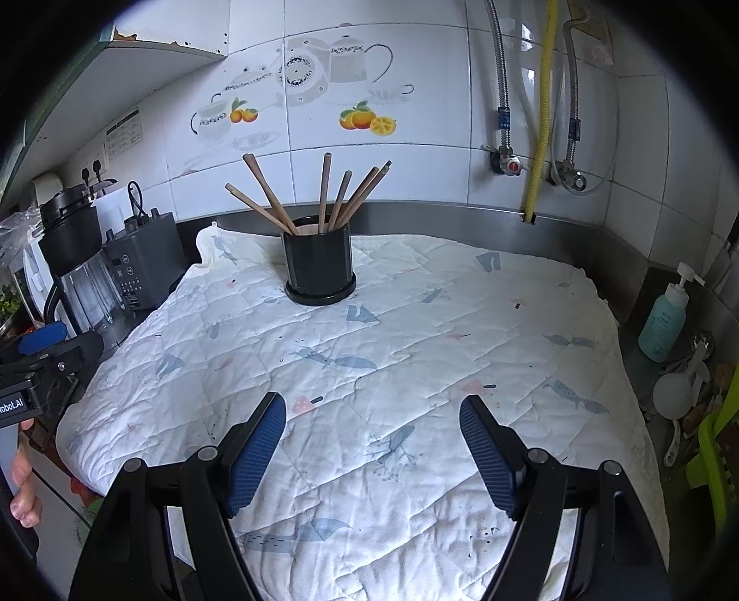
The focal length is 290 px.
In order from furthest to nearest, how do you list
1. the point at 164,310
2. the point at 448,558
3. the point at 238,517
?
the point at 164,310
the point at 238,517
the point at 448,558

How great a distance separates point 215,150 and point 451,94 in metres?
0.470

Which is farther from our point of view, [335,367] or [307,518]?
[335,367]

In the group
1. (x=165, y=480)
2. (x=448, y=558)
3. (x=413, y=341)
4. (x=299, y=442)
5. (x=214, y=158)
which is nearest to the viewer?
(x=165, y=480)

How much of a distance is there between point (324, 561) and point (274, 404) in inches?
5.80

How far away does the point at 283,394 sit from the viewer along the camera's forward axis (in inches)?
10.97

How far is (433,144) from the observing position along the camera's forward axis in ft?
1.375

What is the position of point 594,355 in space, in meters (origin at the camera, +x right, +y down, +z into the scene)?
(0.299, 0.049, 0.291)

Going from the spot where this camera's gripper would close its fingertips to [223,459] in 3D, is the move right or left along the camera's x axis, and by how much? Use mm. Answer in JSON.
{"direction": "left", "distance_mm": 45}

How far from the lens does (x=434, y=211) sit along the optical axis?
46.7 centimetres

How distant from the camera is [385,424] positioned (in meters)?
0.248

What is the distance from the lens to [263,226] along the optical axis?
515mm

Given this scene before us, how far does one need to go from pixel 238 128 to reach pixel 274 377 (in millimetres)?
479

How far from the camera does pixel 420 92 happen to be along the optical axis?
0.362 meters

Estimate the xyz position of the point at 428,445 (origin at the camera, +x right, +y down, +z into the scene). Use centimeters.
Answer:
(5.0, 10.9, 22.5)

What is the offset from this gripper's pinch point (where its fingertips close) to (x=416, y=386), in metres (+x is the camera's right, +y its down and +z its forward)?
(0.046, 0.032, 0.155)

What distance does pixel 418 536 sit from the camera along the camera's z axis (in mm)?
161

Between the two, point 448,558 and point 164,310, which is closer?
point 448,558

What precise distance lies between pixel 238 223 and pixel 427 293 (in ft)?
1.319

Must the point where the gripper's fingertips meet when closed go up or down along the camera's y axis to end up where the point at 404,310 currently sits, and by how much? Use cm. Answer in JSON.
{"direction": "up", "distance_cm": 4.8}

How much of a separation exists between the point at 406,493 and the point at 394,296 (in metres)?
0.290

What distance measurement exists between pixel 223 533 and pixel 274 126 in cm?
57.2

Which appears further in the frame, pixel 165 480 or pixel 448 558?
pixel 448 558

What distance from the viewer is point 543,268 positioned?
0.447 meters

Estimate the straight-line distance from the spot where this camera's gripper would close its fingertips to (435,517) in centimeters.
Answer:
13.0

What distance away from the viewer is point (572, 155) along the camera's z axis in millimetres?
342

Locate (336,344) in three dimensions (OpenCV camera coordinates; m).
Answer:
(-0.042, 0.031, 0.341)
